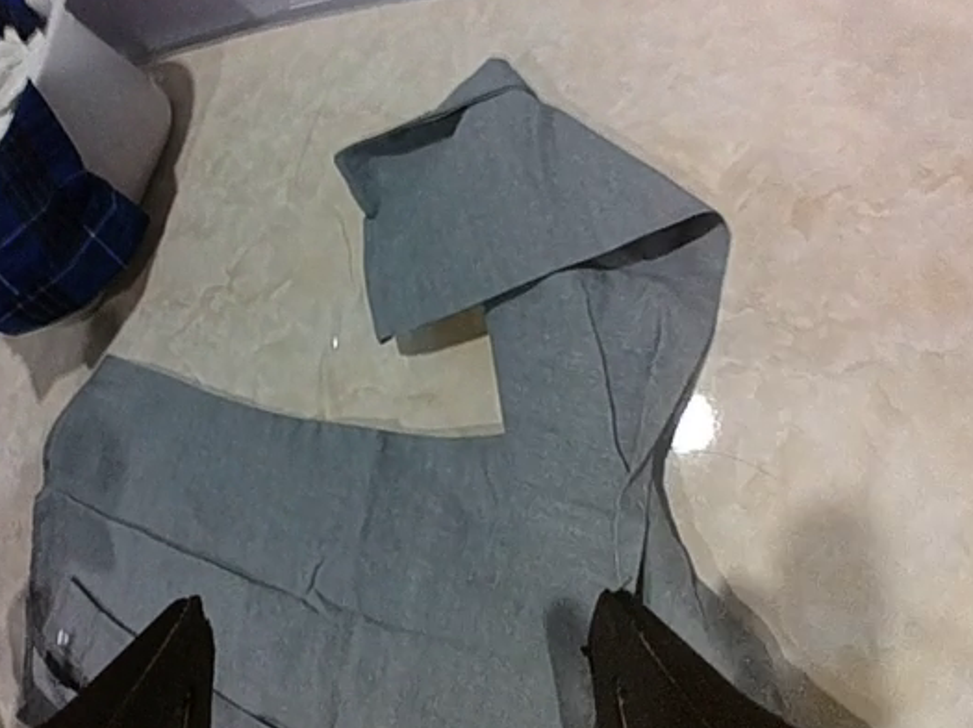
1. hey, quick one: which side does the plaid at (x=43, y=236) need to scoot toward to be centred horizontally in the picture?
right
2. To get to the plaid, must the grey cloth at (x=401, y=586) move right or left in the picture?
left
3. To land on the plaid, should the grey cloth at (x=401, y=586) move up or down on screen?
up
